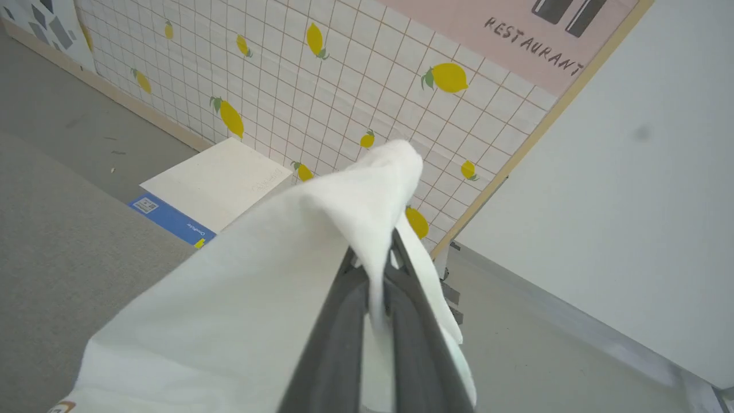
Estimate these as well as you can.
viewer distance to the surface at (674,328) (centimetres) ... 82
viewer distance to the white box located at (218,180) (centimetres) ... 71
depth reading for the surface at (507,130) (centimetres) ... 53
distance from camera to the surface at (180,53) (centimetres) ... 73
depth at the surface at (501,151) (centimetres) ... 56
closer one (the surface at (71,262), the surface at (436,215)) ... surface at (71,262)
the surface at (670,210) distance to camera (centimetres) ... 65
dist the white box located at (218,180) to the surface at (507,130) (centimetres) ... 67
